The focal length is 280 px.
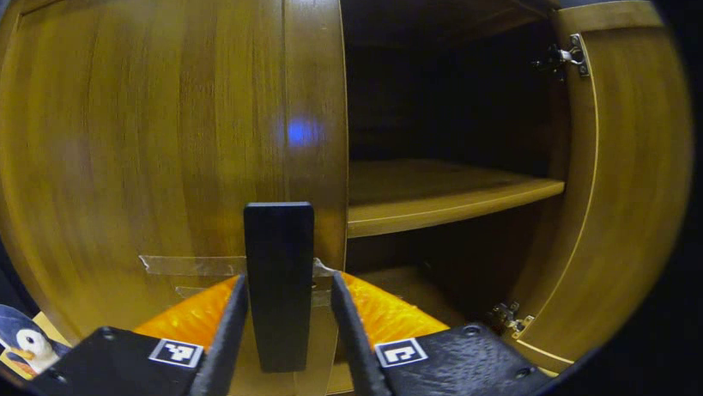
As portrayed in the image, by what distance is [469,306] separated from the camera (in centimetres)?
40.5

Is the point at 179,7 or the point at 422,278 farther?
the point at 422,278

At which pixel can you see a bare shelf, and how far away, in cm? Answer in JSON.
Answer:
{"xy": [436, 193], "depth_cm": 22.4}

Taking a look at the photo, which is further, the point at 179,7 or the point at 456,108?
the point at 456,108

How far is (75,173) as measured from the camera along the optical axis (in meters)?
0.100

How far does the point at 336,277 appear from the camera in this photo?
143 millimetres

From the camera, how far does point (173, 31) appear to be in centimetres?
9.6

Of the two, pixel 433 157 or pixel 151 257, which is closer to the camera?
pixel 151 257

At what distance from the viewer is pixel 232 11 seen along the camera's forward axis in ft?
0.338

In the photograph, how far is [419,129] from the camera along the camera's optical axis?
510 millimetres

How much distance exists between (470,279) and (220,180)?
42.3 centimetres

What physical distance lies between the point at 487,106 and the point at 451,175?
0.143 meters

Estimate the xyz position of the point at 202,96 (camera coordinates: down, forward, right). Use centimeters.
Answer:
(-5.7, 11.4, -7.4)

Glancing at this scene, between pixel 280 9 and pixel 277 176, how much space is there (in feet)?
0.345

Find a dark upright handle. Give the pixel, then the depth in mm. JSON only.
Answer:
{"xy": [278, 273], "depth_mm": 128}

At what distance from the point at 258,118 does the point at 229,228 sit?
0.071 metres

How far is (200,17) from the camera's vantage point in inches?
3.87

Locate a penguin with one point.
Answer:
(22, 341)

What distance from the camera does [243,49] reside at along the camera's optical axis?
113 mm

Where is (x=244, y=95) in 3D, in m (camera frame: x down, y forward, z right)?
(-0.058, 0.121, -0.053)
